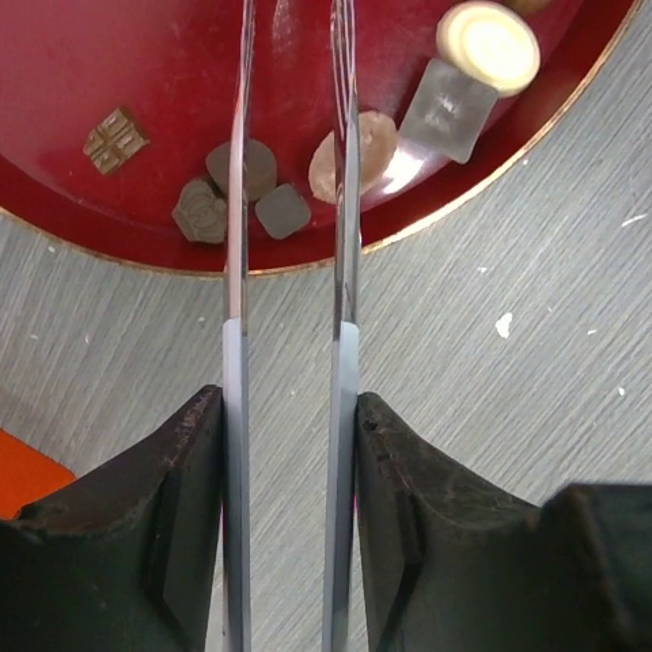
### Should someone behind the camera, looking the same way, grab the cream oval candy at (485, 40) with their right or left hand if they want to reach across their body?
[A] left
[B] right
A

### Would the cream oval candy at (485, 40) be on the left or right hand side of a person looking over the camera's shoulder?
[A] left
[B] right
B

